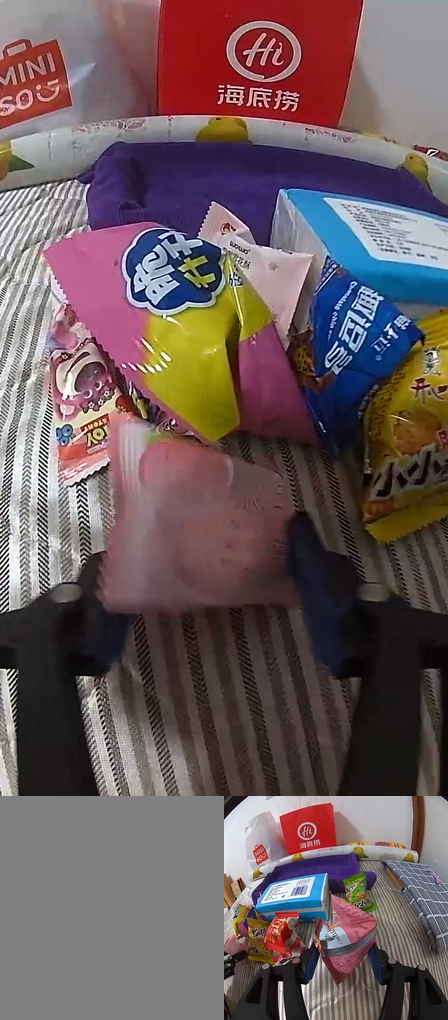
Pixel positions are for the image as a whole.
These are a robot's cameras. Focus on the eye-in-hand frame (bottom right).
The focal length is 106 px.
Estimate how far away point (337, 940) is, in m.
0.084
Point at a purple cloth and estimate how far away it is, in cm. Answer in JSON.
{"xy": [316, 868], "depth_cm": 36.1}
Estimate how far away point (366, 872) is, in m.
0.231
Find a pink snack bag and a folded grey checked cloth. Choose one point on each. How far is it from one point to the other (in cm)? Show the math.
Pink snack bag: at (350, 934), depth ~ 8.6 cm
Folded grey checked cloth: at (433, 899), depth ~ 18.5 cm
Difference across the image ~ 21.4 cm
Depth difference = 18.5 - 8.6 = 9.9 cm
Straight-line distance = sqrt(difference across the image**2 + depth difference**2) = sqrt(21.4**2 + 9.9**2) = 23.6 cm
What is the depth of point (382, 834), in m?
0.434
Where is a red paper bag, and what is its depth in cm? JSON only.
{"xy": [307, 830], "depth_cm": 31.8}
